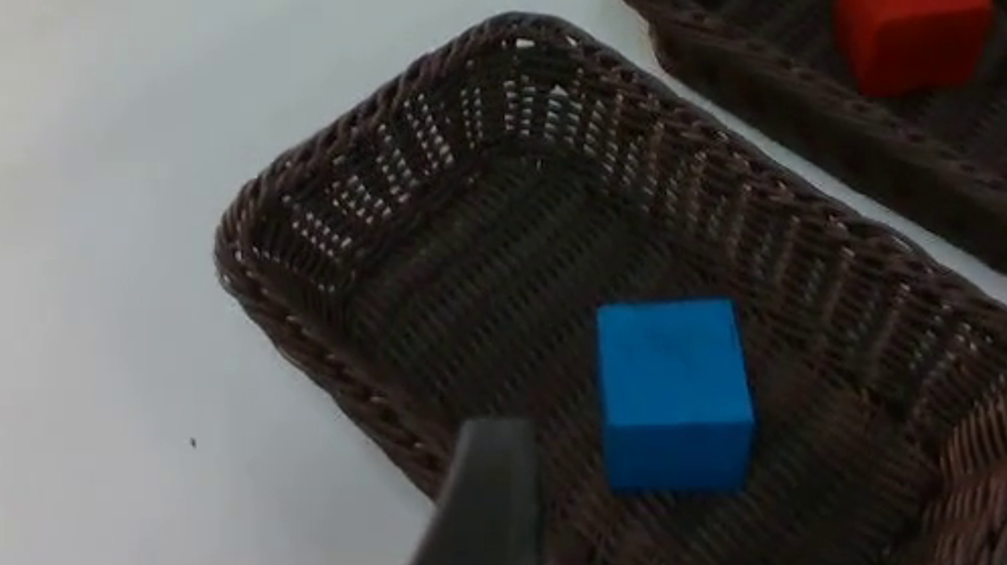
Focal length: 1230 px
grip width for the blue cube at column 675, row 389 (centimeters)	5
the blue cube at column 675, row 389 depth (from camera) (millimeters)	428
